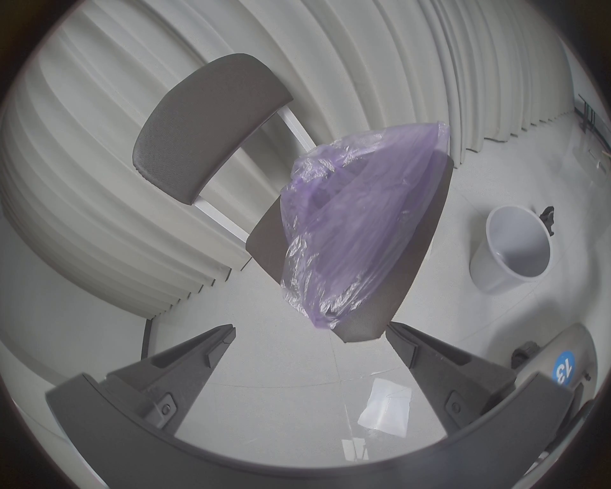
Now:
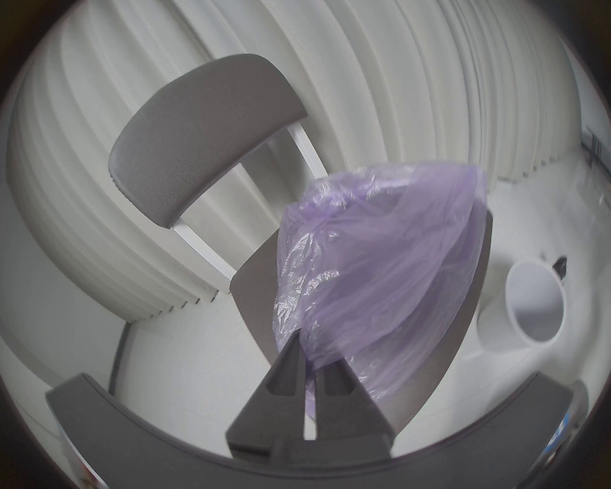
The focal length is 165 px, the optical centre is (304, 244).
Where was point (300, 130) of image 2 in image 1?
[288, 112]
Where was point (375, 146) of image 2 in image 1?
[357, 117]
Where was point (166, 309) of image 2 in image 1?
[184, 296]
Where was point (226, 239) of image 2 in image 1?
[234, 218]
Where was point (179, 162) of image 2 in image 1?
[195, 150]
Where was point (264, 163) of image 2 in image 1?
[260, 144]
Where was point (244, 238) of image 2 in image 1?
[248, 213]
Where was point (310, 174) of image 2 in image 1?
[302, 148]
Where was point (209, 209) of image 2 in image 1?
[214, 192]
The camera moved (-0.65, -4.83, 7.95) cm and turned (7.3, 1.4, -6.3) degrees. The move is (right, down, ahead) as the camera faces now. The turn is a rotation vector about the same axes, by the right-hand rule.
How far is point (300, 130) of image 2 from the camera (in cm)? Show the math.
In image 1: (288, 112)
Lens distortion: too large to triangulate
Depth by eye: about 35.3 cm
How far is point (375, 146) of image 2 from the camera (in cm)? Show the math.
In image 1: (357, 117)
Lens distortion: too large to triangulate
Depth by eye: about 44.4 cm
